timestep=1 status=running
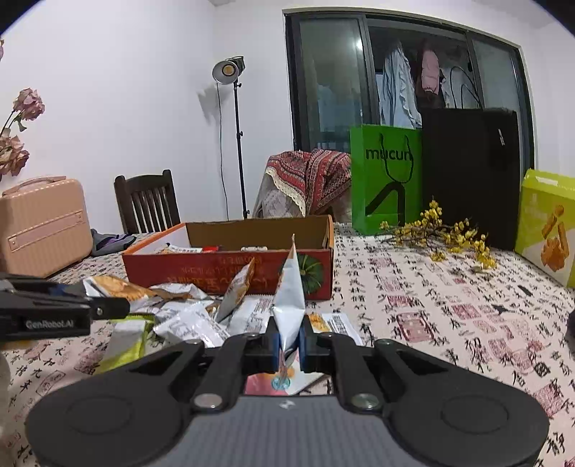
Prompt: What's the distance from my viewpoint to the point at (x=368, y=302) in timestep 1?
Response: 33.5 cm

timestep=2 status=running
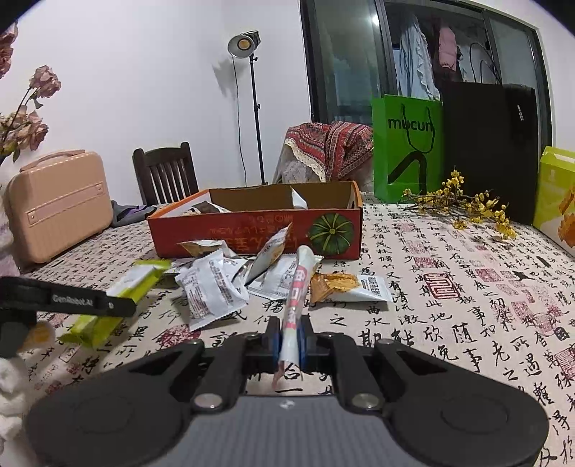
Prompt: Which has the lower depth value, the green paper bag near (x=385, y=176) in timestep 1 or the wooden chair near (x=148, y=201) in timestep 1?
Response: The green paper bag

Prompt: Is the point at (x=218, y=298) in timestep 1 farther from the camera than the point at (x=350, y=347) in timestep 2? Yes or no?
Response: Yes

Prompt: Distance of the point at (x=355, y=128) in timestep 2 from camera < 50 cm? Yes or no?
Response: No

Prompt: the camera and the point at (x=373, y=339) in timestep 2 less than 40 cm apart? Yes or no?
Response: Yes

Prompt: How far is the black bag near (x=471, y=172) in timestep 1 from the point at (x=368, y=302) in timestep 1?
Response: 42.9 cm

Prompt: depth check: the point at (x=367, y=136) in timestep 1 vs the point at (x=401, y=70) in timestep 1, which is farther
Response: The point at (x=401, y=70) in timestep 1

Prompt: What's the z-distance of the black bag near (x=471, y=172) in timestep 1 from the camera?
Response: 48.4 cm

